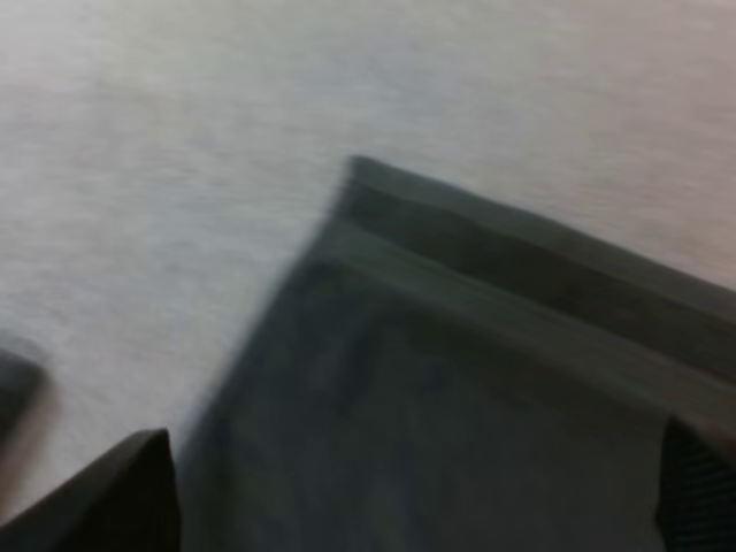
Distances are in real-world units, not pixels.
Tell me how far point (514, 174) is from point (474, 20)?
10.1cm

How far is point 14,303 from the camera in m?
0.435

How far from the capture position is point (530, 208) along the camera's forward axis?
15.37 inches

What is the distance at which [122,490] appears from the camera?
8.4 cm

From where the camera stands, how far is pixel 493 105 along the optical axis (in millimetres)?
407

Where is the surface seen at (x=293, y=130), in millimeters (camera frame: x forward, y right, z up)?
(427, -50, 95)

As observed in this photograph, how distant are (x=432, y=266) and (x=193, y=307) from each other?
14.3 centimetres

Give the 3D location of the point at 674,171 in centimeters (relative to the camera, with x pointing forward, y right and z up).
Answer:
(38.0, 16.0, 6.2)

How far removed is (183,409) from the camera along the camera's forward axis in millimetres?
403

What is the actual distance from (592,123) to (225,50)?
23.1 centimetres

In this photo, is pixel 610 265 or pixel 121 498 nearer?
pixel 121 498

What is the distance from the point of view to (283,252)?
41.2cm

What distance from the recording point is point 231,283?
41.3 centimetres

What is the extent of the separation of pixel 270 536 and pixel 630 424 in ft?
0.653

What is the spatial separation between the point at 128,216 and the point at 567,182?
26.3cm

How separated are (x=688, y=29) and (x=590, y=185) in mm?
105

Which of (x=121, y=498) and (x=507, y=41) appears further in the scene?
(x=507, y=41)

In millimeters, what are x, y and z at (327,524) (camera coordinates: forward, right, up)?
(377, -26, -128)

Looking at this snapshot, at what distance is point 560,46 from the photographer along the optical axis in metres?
0.407

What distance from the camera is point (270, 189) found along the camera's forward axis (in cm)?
42.2
